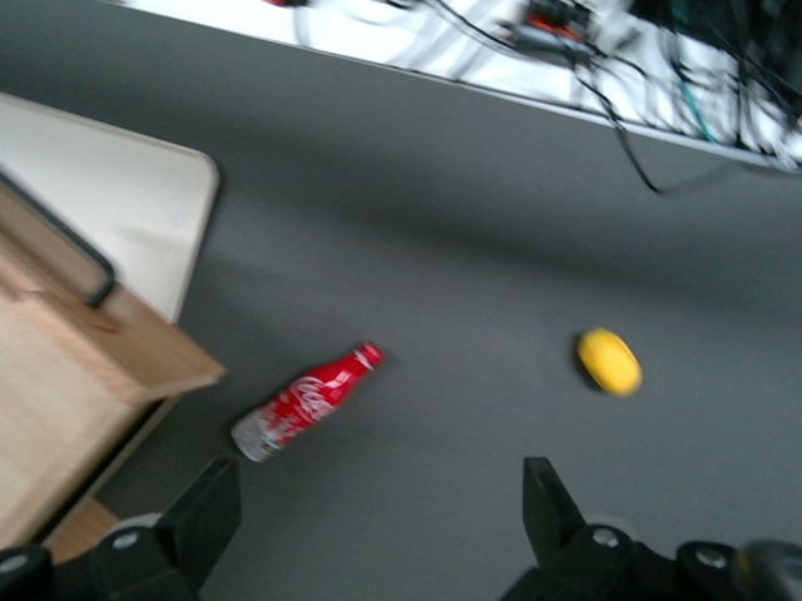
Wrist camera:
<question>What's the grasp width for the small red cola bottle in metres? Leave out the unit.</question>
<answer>0.055</answer>
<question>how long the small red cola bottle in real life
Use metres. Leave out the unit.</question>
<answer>0.193</answer>
